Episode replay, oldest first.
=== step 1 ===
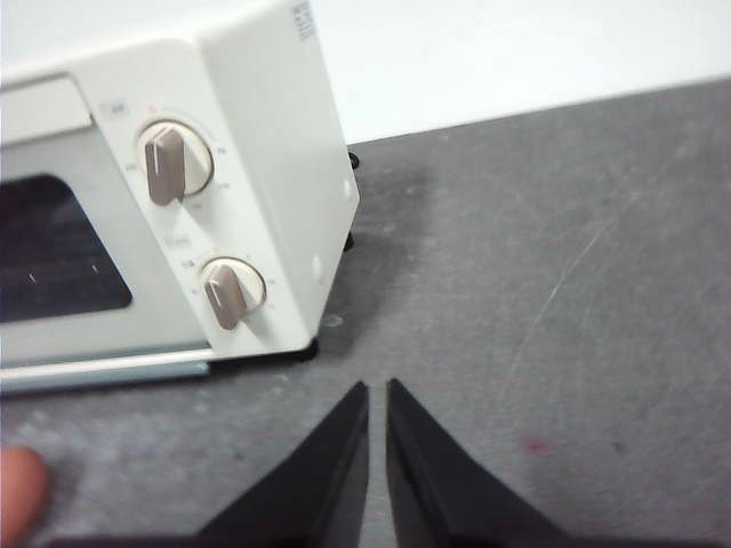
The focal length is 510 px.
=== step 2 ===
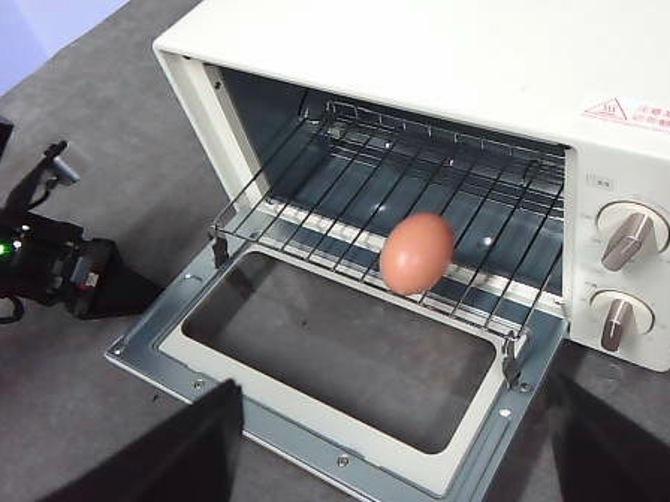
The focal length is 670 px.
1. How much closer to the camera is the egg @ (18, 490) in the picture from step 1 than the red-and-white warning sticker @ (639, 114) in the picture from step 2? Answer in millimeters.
61 mm
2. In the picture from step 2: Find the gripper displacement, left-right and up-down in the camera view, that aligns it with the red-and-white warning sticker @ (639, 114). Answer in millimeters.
118 mm to the right and 9 mm up
